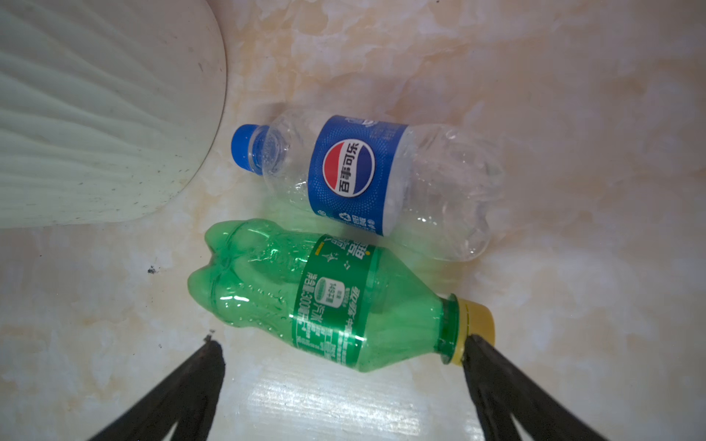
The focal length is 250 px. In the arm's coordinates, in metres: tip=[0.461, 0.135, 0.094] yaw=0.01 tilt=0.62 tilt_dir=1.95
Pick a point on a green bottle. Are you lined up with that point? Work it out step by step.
Green bottle: at (305, 294)
Where the gripper would land if it went straight down: (349, 333)
Gap right in the image ≈ -0.022 m
Gap up in the image ≈ 0.015 m
Image right, in the arm's axes = (cos(yaw), sin(yaw)) = (cos(0.01), sin(0.01)) = (1.000, 0.010)
Image up, in the arm's axes = (-sin(yaw), cos(yaw)) = (-0.010, 1.000)
Move = gap right · image right + gap up · image up = -0.022 · (1.000, 0.010) + 0.015 · (-0.010, 1.000) = (-0.022, 0.015) m
New position = tip + move = (0.461, 0.135) + (-0.022, 0.015) = (0.439, 0.150) m
Length of the move = √((-0.022)² + 0.015²) = 0.027 m
Lined up (within 0.02 m)? 0.027 ≥ 0.02, so no
